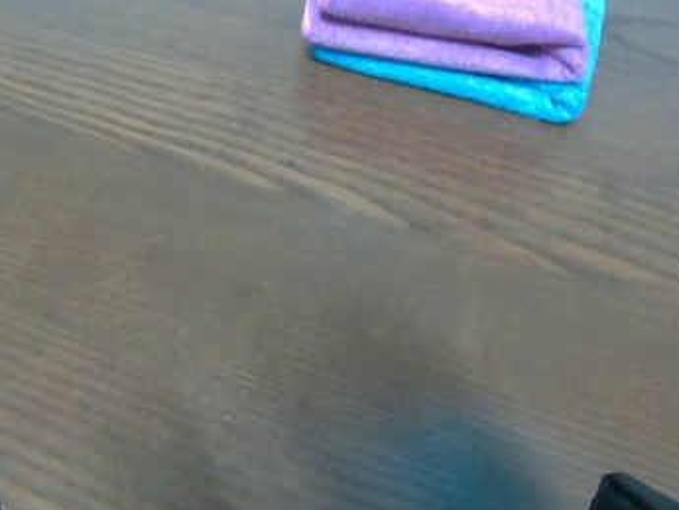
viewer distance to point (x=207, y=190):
30 cm
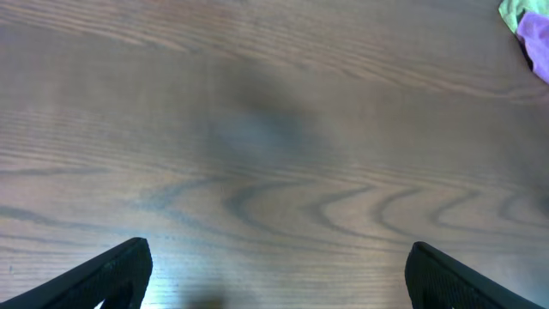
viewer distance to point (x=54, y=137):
33 cm
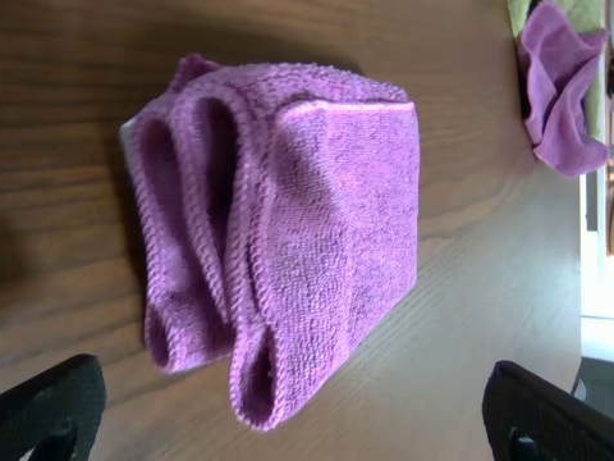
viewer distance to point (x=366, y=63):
24 cm
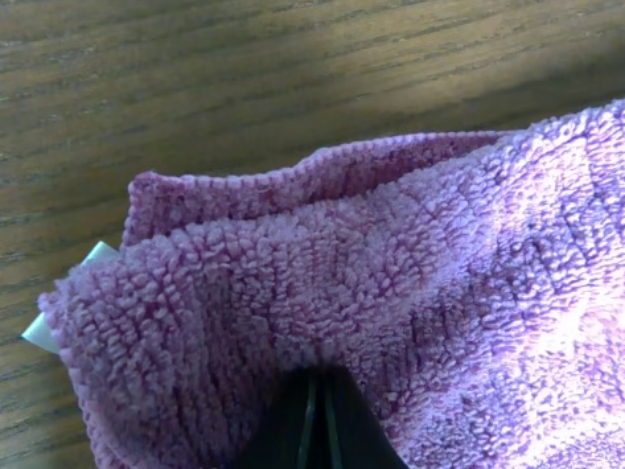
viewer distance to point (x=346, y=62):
10 cm
